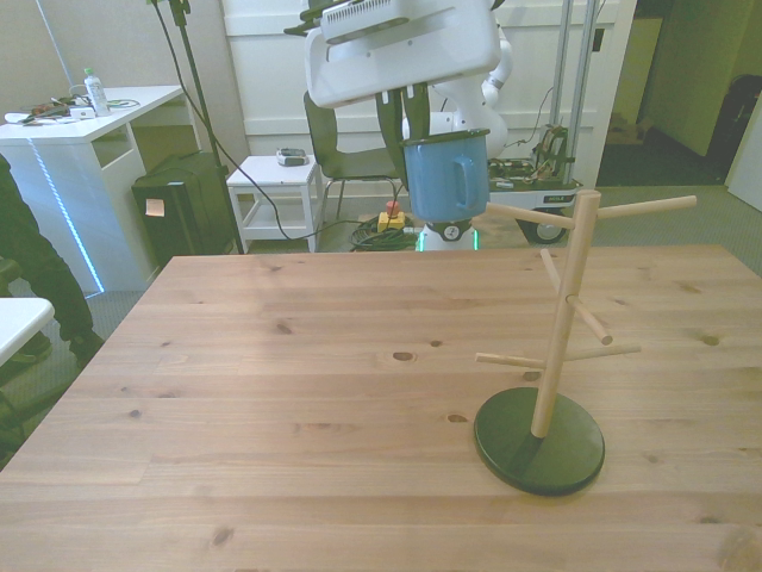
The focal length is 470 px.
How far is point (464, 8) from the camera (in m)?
0.410
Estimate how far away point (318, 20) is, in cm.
46.3
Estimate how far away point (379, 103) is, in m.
0.475
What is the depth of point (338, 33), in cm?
46.4
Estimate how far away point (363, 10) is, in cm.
44.2
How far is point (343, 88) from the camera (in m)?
0.481
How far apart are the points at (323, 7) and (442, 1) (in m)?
0.118
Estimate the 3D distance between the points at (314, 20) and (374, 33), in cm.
6.3
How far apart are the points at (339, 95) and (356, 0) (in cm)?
8.8
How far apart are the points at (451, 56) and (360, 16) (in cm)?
10.5
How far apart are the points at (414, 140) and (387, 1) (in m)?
0.124
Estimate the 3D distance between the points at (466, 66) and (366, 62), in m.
0.103
